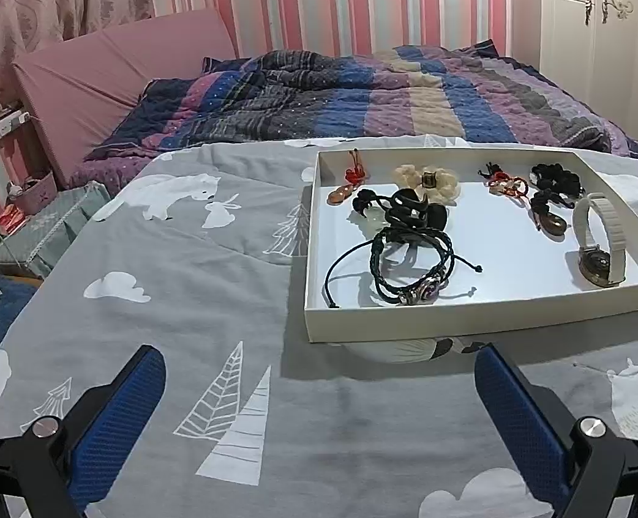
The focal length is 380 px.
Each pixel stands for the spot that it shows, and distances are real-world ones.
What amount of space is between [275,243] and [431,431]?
8.43 inches

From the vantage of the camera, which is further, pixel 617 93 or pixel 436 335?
pixel 617 93

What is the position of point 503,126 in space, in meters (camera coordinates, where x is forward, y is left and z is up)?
(1.080, -0.608, 0.431)

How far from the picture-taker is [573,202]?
14.21 inches

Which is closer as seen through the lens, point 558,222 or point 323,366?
point 323,366

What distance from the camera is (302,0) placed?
7.804ft

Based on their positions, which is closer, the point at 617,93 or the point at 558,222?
the point at 558,222

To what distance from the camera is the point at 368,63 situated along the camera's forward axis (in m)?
2.08

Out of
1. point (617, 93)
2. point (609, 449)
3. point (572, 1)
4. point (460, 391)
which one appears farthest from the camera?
point (617, 93)

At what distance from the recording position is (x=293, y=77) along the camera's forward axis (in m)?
1.64

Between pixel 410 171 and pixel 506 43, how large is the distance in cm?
283.4

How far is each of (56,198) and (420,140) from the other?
52.28 inches

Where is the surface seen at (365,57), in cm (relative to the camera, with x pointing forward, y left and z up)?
(235.4, -32.5, 139.8)

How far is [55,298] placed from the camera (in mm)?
300

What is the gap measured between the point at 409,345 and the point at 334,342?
51 millimetres

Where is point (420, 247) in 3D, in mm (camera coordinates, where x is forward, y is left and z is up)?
(323, -89, 9)

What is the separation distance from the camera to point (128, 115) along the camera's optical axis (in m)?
1.48

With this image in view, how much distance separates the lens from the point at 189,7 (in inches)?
86.27

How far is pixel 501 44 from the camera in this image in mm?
2340

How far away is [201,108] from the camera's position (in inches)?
58.55

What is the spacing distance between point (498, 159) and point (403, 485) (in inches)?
14.62

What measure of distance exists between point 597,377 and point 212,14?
10.204 feet

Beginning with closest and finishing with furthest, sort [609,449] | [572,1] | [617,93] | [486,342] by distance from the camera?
[609,449], [486,342], [572,1], [617,93]
